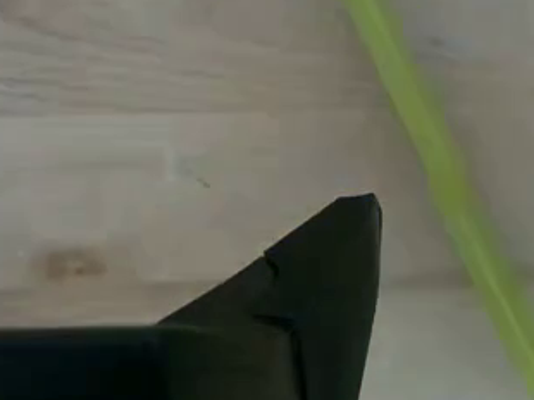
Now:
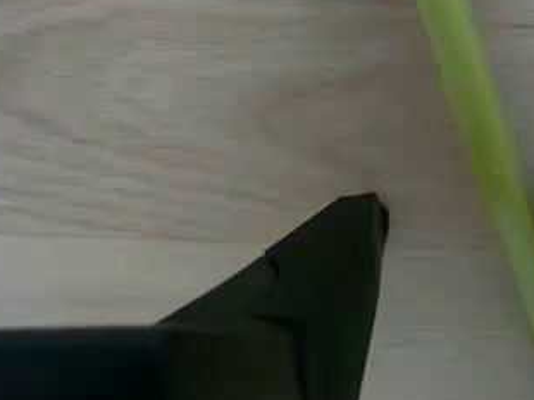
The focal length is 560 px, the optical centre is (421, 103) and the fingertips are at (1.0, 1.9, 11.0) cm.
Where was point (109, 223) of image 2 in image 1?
[98, 102]
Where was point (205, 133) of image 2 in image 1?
[164, 24]
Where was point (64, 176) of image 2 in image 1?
[58, 67]
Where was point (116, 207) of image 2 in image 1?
[102, 89]
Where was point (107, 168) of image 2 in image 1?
[91, 58]
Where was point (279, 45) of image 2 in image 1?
out of view
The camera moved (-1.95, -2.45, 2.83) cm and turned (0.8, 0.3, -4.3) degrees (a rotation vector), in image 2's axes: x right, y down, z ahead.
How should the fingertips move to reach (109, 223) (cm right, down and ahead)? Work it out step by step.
Same point in image 1: (98, 102)
Lens distortion: small
With the camera's turn undone = (98, 102) rotated by (-0.8, -0.3, 4.3) degrees = (95, 85)
Parallax in y = 85 - 223 = -138 px
Pixels from centre = 85 - 103 = -18 px
Depth = (focal length * move down - pixels from centre * move ahead) / parallax = (560 * (-2.45) - (-18) * 2.83) / (-138) = (-1372 - (-50.94)) / (-138) = -1321.06 / (-138) = 9.6 cm
Right of the camera = (x - centre x) * depth / focal length = (109 - 421) * 9.6 / 560 = -5.3 cm
Down from the camera = (y - centre y) * depth / focal length = (223 - 103) * 9.6 / 560 = 2.1 cm
From the fingertips = (right, down, depth) - fingertips = (-5.3, 2.1, 9.6) - (1.0, 1.9, 11.0) = (-6.3, 0.2, -1.4) cm
Is that point where the fingertips would close? no
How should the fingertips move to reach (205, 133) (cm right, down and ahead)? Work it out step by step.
Same point in image 1: (164, 24)
Lens distortion: small
With the camera's turn undone = (164, 24) rotated by (-0.8, -0.3, 4.3) degrees = (167, 13)
Parallax in y = 13 - 133 = -120 px
Pixels from centre = 13 - 103 = -90 px
Depth = (focal length * move down - pixels from centre * move ahead) / parallax = (560 * (-2.45) - (-90) * 2.83) / (-120) = (-1372 - (-254.7)) / (-120) = -1117.3 / (-120) = 9.3 cm
Right of the camera = (x - centre x) * depth / focal length = (205 - 421) * 9.3 / 560 = -3.6 cm
Down from the camera = (y - centre y) * depth / focal length = (133 - 103) * 9.3 / 560 = 0.5 cm
From the fingertips = (right, down, depth) - fingertips = (-3.6, 0.5, 9.3) - (1.0, 1.9, 11.0) = (-4.6, -1.4, -1.7) cm
Is that point where the fingertips would close? no
